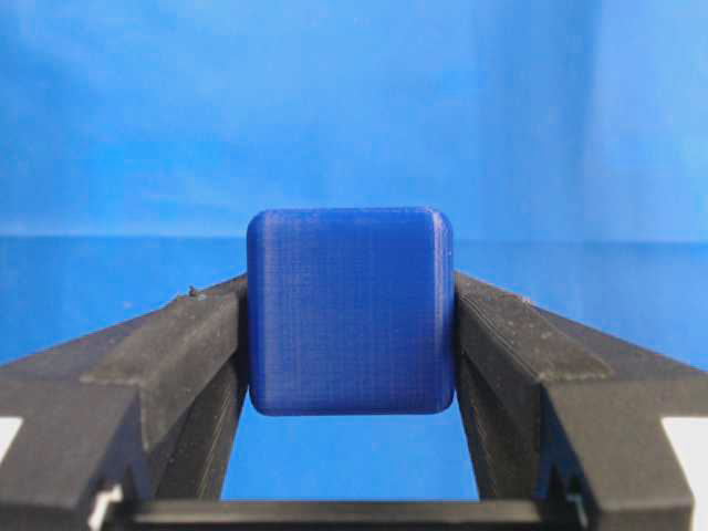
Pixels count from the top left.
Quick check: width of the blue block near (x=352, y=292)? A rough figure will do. 4cm
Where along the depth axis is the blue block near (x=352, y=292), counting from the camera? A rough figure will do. 14cm
